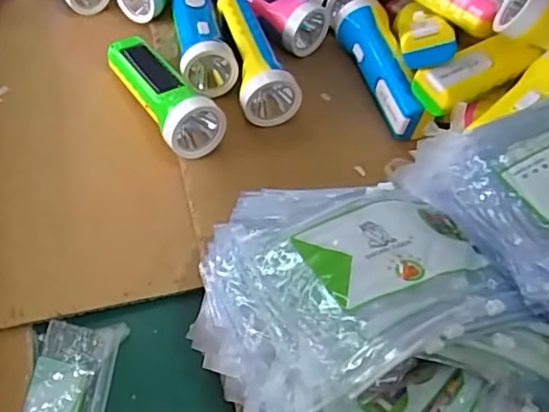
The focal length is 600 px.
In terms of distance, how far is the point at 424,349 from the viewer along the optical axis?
1.137ft

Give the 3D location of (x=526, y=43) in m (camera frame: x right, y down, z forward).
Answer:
(0.210, -0.138, 0.539)

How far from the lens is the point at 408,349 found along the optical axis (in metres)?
0.345

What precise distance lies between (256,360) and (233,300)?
0.044 meters

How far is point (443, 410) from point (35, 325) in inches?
11.16

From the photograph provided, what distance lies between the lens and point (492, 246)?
1.324 ft

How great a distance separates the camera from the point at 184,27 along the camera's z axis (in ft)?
2.021

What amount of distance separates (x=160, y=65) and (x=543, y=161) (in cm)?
33.5

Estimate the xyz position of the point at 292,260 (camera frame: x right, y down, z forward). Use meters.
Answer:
(0.010, 0.036, 0.400)

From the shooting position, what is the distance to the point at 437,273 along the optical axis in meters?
0.378

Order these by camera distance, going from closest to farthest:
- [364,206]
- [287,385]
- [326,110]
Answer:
1. [287,385]
2. [364,206]
3. [326,110]

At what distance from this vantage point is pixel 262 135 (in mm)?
563

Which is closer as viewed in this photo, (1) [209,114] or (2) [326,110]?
(1) [209,114]

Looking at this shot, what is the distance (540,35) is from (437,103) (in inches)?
4.08

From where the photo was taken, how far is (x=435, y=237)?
407 millimetres

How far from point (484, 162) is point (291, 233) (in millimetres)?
140

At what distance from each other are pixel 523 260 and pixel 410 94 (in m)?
0.224

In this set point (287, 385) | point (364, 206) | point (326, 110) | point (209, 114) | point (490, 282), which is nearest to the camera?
point (287, 385)

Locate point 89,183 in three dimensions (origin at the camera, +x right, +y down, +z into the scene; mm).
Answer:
(-166, -20, 517)

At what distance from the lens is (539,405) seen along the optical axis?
37.2 cm

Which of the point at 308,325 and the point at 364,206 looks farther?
the point at 364,206

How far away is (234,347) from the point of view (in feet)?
1.233
